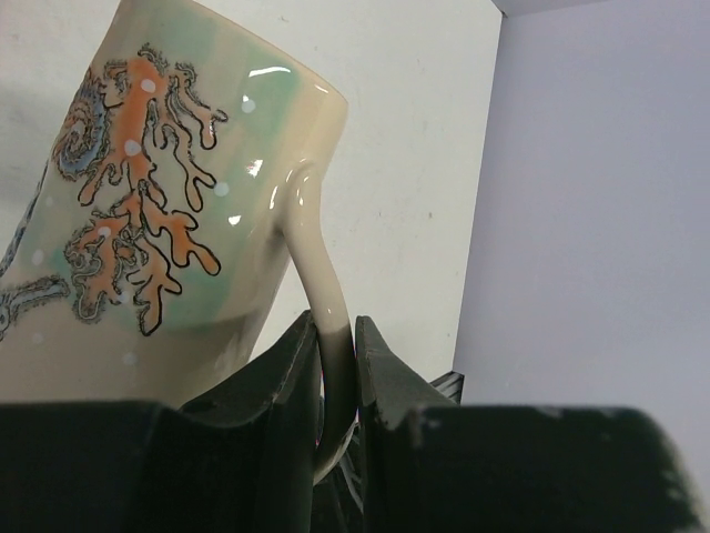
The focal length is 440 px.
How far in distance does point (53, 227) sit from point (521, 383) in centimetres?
89.7

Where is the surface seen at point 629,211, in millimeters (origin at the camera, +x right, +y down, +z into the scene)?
(473, -102, 739)

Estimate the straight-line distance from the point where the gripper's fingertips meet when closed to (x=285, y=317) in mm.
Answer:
352

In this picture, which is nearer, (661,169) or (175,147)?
(175,147)

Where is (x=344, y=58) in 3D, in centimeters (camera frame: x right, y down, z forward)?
(-0.9, -24.1, 49.1)

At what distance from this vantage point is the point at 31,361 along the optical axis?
118mm

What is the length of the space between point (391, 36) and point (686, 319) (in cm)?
64.0

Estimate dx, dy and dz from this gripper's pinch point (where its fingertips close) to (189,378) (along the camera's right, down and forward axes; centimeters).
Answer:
(-4.3, 1.4, -2.3)

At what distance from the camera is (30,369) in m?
0.118

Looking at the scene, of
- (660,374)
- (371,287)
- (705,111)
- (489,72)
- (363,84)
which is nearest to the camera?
(363,84)

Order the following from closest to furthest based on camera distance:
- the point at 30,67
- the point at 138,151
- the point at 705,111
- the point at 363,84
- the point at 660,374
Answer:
the point at 138,151
the point at 30,67
the point at 363,84
the point at 705,111
the point at 660,374

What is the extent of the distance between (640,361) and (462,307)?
0.335 metres

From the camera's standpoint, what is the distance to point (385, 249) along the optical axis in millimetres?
630

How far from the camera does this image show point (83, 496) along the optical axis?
0.099 feet

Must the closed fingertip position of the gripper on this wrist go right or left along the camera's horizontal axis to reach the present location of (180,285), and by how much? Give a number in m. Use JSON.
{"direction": "left", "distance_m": 0.041}

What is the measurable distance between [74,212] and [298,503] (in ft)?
0.304

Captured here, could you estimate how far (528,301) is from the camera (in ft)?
2.791

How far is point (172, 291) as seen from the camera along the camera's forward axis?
117 mm

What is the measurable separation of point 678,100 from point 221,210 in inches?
32.97

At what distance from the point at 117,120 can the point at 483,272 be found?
0.855 meters

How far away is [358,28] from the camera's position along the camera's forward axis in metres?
0.500

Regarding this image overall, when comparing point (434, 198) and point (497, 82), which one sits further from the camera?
point (497, 82)

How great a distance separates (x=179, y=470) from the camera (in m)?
0.040

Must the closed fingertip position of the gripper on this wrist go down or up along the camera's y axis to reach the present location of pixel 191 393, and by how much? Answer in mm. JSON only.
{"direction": "down", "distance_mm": 19}

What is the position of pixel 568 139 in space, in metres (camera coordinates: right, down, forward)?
(0.393, -0.240, 0.788)

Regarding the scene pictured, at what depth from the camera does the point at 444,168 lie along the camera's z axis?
28.61 inches
